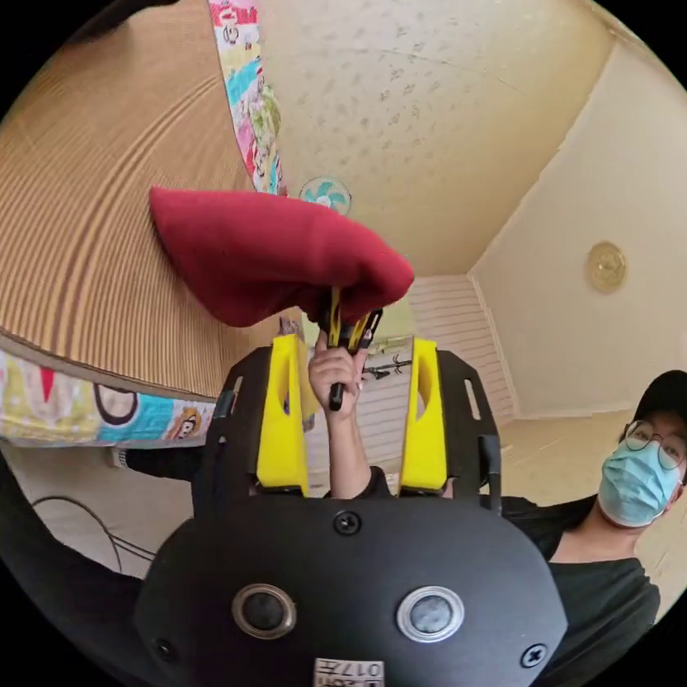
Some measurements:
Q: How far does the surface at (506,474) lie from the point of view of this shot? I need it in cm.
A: Around 123.6 cm
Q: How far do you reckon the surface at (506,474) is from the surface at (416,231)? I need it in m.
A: Around 2.296 m
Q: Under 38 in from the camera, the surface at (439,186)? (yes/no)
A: No
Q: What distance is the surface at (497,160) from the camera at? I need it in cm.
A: Around 129.0 cm
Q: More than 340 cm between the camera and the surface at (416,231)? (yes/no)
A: No
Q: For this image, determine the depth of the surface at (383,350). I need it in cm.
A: Around 271.6 cm
